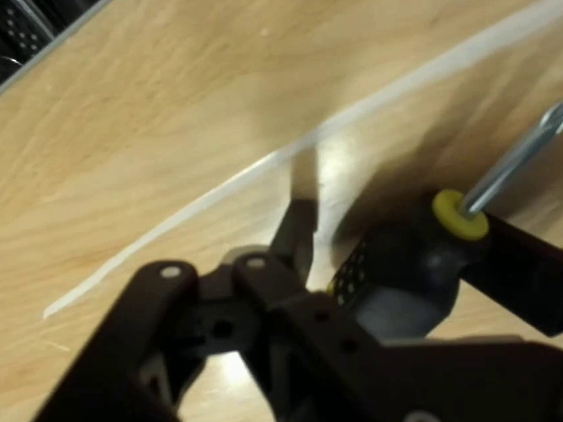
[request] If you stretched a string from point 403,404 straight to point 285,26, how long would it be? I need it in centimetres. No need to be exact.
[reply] Around 11 cm, point to point.
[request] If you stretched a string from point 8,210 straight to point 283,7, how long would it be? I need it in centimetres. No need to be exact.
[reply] Around 14 cm, point to point.
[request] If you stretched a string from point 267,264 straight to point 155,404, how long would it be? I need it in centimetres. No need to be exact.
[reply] Around 5 cm, point to point.
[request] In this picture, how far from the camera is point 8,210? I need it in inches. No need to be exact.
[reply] 8 in from the camera.
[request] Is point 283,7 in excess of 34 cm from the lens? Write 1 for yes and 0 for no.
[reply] 0
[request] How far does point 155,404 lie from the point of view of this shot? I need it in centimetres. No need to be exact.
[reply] 8 cm, roughly.
